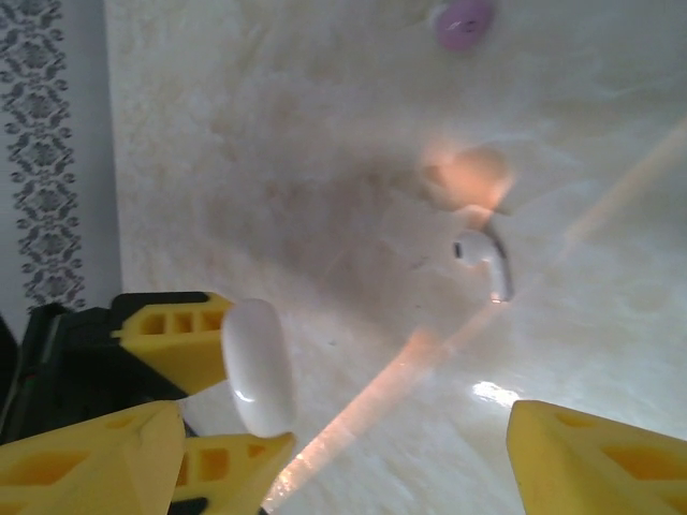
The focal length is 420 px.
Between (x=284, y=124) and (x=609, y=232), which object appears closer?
(x=609, y=232)

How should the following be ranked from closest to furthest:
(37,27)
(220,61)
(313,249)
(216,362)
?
1. (216,362)
2. (313,249)
3. (220,61)
4. (37,27)

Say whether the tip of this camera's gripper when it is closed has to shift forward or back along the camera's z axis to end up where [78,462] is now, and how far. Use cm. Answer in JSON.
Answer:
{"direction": "back", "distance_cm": 2.7}

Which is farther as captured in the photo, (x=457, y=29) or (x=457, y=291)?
(x=457, y=291)

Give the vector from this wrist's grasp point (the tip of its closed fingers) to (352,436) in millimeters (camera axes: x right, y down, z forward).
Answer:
(5, 70, 160)

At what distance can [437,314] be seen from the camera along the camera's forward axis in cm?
19.8

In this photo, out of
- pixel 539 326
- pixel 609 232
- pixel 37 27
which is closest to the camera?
pixel 609 232

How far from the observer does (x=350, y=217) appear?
23.4 cm

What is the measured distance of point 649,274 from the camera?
0.443 feet

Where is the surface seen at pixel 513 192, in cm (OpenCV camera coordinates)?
(6.7, -2.7, 16.5)

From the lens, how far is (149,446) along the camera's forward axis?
3.12 inches

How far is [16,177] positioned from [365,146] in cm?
53.5

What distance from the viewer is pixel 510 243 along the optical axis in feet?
0.55

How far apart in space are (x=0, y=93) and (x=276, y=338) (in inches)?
22.96

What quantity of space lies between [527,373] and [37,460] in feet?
0.53

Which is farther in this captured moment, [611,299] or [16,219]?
[16,219]

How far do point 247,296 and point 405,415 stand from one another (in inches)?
6.32

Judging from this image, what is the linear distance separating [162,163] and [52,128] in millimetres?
247

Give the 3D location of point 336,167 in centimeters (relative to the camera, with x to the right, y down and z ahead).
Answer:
(-0.4, -5.3, 23.7)

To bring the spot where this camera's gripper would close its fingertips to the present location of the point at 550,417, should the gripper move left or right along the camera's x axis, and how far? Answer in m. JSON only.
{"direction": "right", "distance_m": 0.039}

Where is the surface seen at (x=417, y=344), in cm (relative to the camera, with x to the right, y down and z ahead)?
(3.6, 4.1, 20.9)

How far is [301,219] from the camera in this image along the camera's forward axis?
10.51 inches

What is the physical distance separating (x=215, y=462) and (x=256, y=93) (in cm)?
23.5

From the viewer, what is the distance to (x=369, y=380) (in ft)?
0.78

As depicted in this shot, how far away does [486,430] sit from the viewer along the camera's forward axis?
186 mm

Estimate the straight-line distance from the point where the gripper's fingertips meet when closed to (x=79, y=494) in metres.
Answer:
0.05

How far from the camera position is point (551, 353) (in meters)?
0.16
